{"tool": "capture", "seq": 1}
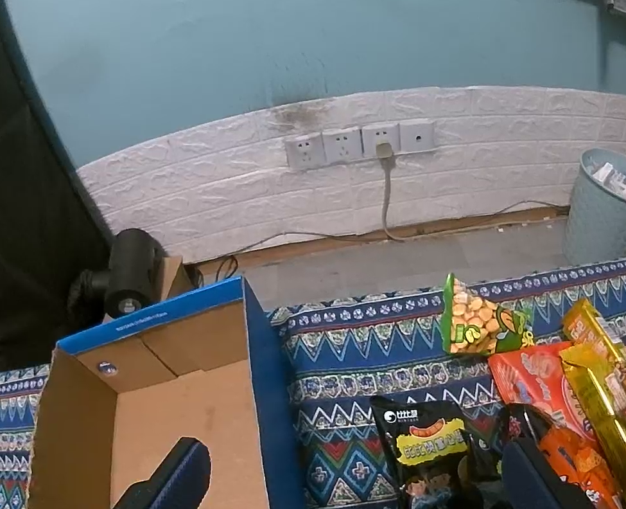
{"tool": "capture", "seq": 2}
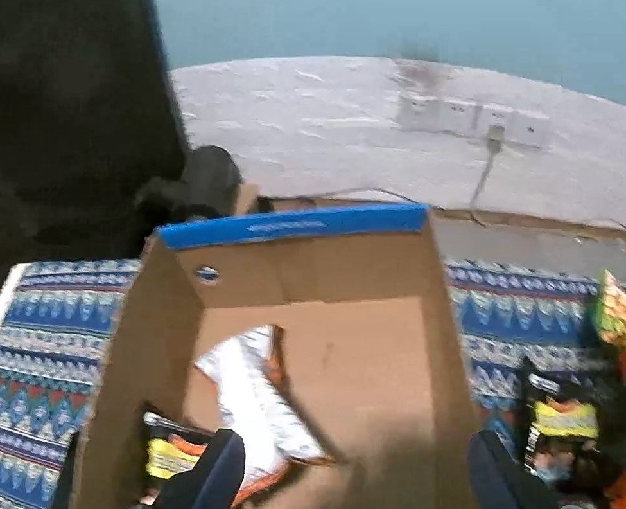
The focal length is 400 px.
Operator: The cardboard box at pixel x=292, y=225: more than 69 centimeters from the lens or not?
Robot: no
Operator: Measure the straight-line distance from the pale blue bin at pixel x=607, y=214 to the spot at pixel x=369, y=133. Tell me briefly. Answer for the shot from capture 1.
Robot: Approximately 57.7 centimeters.
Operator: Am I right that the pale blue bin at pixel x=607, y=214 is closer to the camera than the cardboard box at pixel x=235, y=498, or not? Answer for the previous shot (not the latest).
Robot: no
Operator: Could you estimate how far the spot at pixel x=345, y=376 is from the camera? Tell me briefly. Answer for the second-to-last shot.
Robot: It's roughly 36.8 centimeters from the lens.
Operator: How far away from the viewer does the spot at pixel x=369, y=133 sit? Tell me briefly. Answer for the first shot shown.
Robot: That's 85.5 centimeters.
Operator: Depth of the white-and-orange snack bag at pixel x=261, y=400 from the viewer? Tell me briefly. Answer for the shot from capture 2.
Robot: The depth is 24.6 centimeters.
